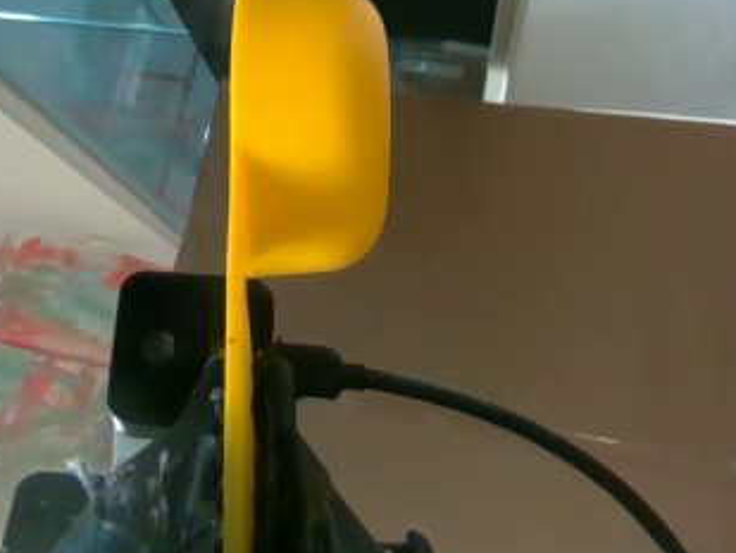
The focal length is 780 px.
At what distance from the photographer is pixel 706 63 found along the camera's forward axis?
34.82 inches

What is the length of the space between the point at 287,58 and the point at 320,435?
2.825ft

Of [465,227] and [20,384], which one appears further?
[20,384]

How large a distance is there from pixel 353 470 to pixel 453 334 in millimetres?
201

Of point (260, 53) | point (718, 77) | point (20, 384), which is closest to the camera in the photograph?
point (260, 53)

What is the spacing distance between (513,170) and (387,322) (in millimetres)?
247

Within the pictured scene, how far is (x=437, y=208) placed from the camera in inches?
39.19

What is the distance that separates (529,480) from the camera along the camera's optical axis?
936 millimetres

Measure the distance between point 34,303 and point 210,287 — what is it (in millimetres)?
1864

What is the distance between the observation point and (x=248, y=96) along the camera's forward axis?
0.420 ft

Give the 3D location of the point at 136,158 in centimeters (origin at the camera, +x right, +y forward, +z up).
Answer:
(-49.4, 158.7, 25.1)

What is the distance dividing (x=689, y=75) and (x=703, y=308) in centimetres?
26.5

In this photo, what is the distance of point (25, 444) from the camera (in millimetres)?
1822

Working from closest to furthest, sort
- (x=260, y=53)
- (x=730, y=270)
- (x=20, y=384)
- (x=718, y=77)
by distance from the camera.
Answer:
1. (x=260, y=53)
2. (x=718, y=77)
3. (x=730, y=270)
4. (x=20, y=384)

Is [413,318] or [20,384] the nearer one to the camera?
[413,318]

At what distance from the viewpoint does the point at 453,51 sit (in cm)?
103.7

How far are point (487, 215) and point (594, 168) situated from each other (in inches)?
5.58

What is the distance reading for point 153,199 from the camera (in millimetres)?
1684

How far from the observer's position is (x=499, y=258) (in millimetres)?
981

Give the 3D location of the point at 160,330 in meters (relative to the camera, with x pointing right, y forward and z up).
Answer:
(-0.057, 0.208, -0.015)

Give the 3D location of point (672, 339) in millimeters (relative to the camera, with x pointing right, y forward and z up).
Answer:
(338, 963, -69)

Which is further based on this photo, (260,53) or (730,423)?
(730,423)

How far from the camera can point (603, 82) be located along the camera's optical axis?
3.138 feet
